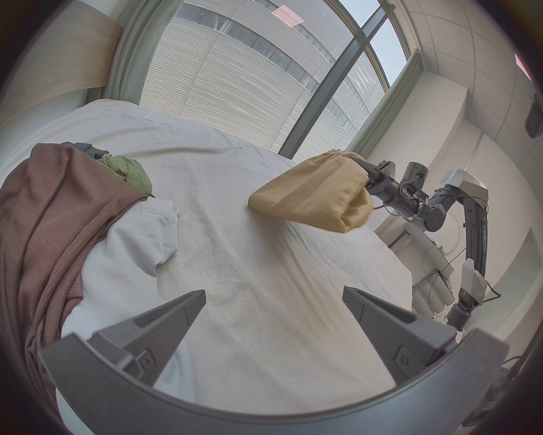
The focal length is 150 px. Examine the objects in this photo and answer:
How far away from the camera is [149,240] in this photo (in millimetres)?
139

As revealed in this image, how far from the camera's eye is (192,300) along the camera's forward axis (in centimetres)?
7.5

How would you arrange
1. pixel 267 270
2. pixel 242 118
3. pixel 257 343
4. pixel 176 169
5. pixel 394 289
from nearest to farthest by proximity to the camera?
pixel 257 343 < pixel 267 270 < pixel 176 169 < pixel 394 289 < pixel 242 118

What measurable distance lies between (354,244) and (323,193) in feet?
1.436

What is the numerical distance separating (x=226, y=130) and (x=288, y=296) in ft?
4.014

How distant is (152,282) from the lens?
120 mm

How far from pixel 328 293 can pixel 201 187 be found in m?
0.370

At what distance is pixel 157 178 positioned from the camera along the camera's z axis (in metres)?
0.259

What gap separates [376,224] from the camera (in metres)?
1.661

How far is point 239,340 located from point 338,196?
23.2 cm

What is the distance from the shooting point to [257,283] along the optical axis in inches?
8.58

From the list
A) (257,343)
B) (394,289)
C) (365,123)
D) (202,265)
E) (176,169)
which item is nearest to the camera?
(257,343)

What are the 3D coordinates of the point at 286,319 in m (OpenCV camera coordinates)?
(0.023, 0.151, 0.192)

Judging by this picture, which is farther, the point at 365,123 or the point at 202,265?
the point at 365,123

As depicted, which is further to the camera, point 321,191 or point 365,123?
point 365,123

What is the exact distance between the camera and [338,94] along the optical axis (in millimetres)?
1099

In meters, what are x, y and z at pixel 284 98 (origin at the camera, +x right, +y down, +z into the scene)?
(0.117, -1.029, 1.037)

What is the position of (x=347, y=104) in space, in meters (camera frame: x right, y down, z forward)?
(0.810, -1.213, 1.212)

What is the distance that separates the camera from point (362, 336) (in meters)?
0.218

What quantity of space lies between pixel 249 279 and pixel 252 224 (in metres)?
0.133

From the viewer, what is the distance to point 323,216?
0.667 feet

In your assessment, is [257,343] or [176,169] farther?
[176,169]

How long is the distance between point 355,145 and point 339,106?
49.5cm
